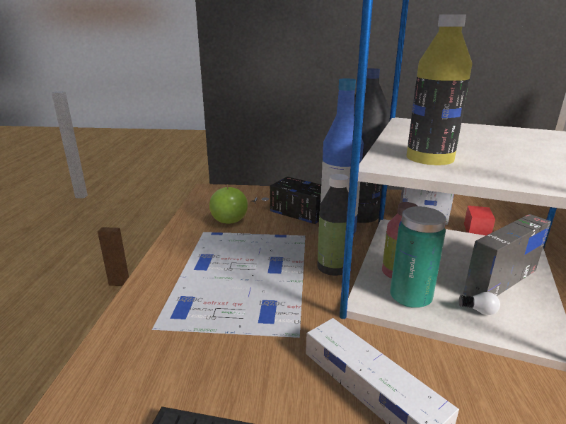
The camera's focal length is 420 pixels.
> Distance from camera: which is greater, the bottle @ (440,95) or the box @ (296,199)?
My answer is the box.
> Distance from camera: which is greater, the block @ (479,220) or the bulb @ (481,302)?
My answer is the block.
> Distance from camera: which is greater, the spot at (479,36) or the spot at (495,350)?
My answer is the spot at (479,36).
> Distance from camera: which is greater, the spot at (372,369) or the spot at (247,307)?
My answer is the spot at (247,307).
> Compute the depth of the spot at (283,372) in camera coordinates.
20.6 inches.
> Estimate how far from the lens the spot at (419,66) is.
I'd say 20.5 inches.
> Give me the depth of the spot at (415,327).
I'd say 22.9 inches.
